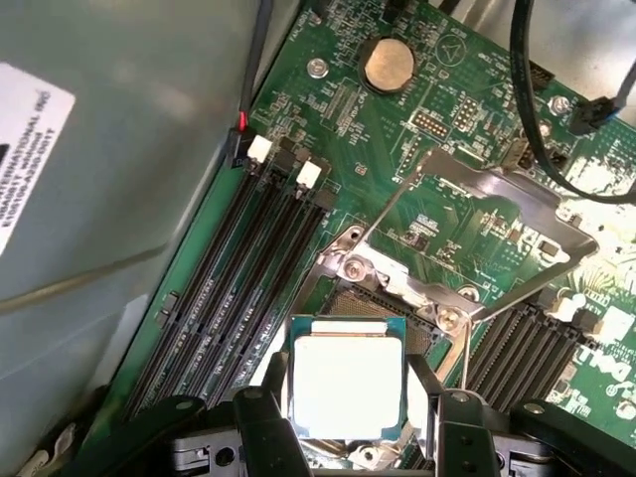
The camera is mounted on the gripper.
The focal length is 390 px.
Which of the spot at pixel x=242, y=15 and the spot at pixel x=320, y=80 is the camera farther from?
In terms of distance to the camera, between the spot at pixel x=242, y=15 and the spot at pixel x=320, y=80 the larger belongs to the spot at pixel x=320, y=80.

Camera-to-spot at pixel x=84, y=413 range?
From the viewpoint of this photo, the spot at pixel x=84, y=413 is 6.6 inches away.

How far off is the spot at pixel x=96, y=254 from whoever took this picture?
The spot at pixel x=96, y=254 has a depth from the camera of 3.9 inches.

How far back from the lens is the spot at pixel x=295, y=218?
The distance from the camera to the spot at pixel x=295, y=218 is 6.2 inches.

I'd like the distance from the camera to the spot at pixel x=153, y=165.
The spot at pixel x=153, y=165 is at a depth of 4.1 inches.

Find the distance between the spot at pixel x=96, y=254 and the spot at pixel x=72, y=267.
Between the spot at pixel x=96, y=254 and the spot at pixel x=72, y=267, the distance is 0.4 inches.

